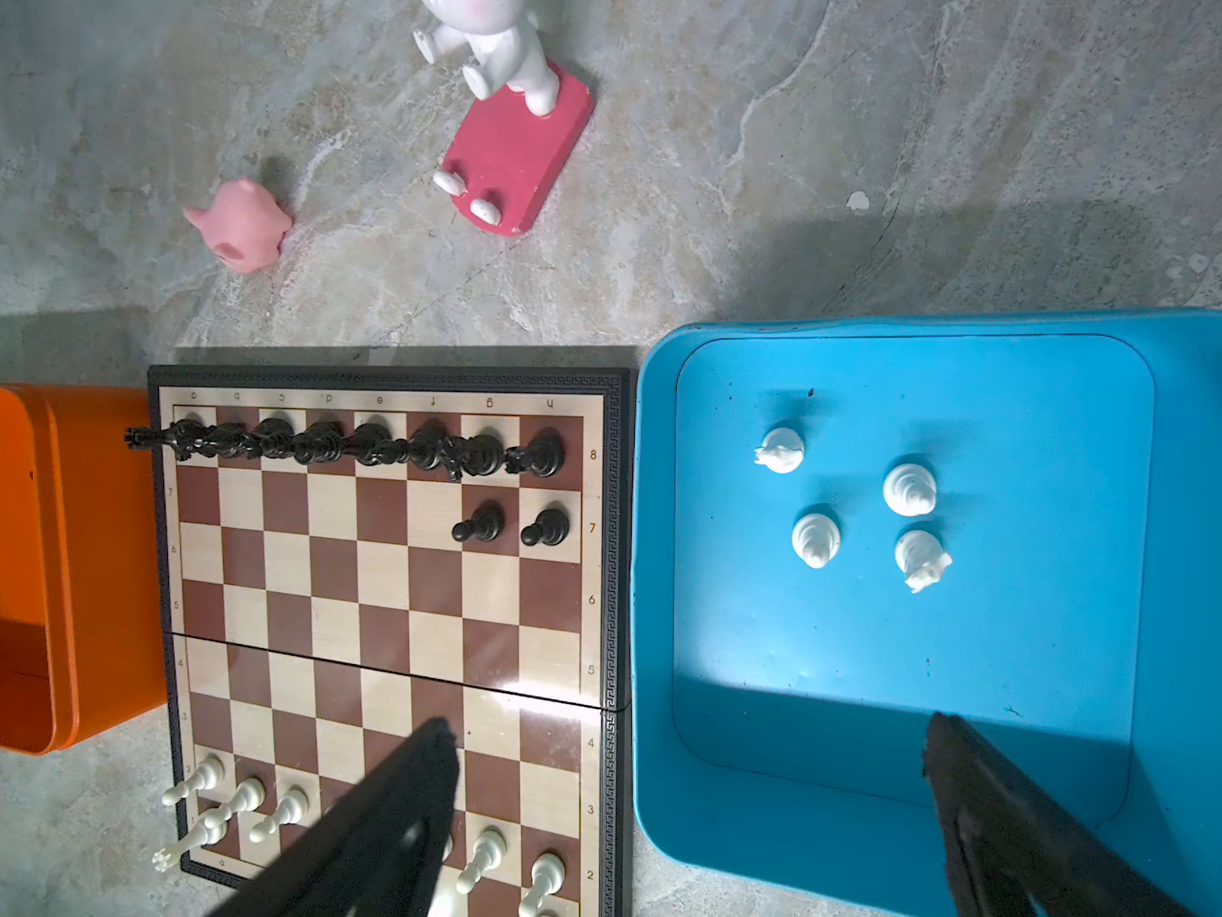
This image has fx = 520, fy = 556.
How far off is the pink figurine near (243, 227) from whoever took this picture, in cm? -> 25.9 centimeters
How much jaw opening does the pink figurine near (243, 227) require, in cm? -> 3.8 centimeters
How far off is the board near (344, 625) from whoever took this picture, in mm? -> 268 millimeters
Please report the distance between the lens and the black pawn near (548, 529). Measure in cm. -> 22.2 centimeters
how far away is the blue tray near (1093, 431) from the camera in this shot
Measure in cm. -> 19.5 centimeters
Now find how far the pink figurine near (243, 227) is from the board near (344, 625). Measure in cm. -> 19.6 centimeters
